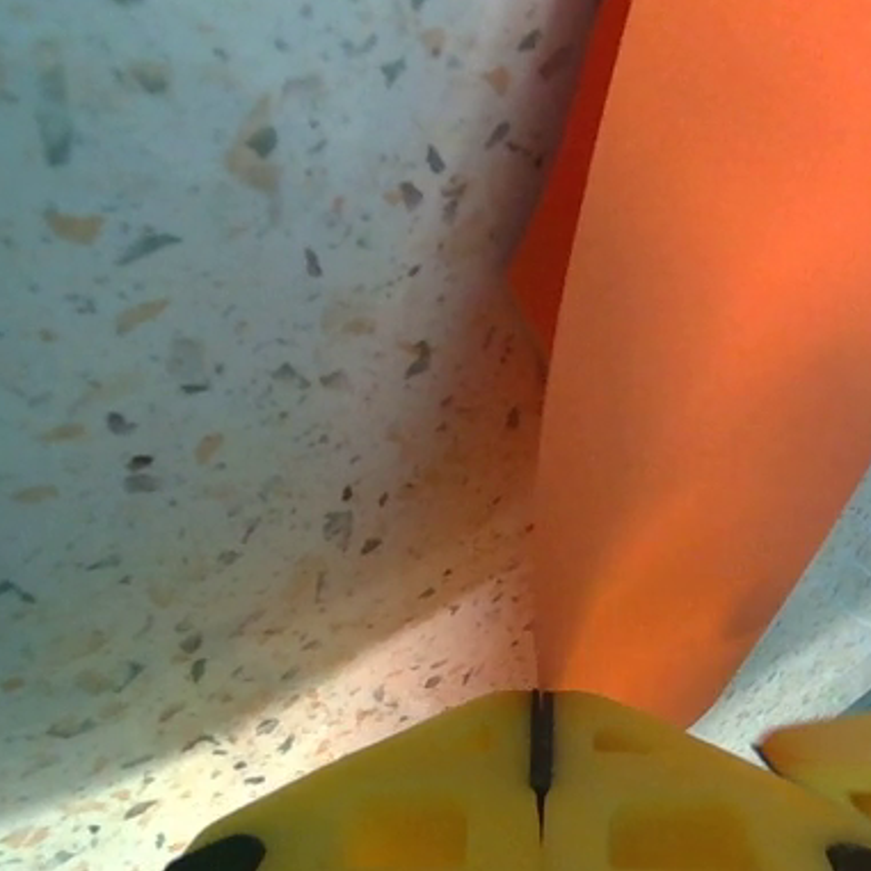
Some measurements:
Lining my fingers up with the orange paper at [867, 58] takes a sideways move of 32 mm right.
The orange paper at [867, 58] is at a depth of 90 mm.
To bring the jaws onto the orange paper at [867, 58] vertically in the wrist view, the gripper should travel 64 mm up.
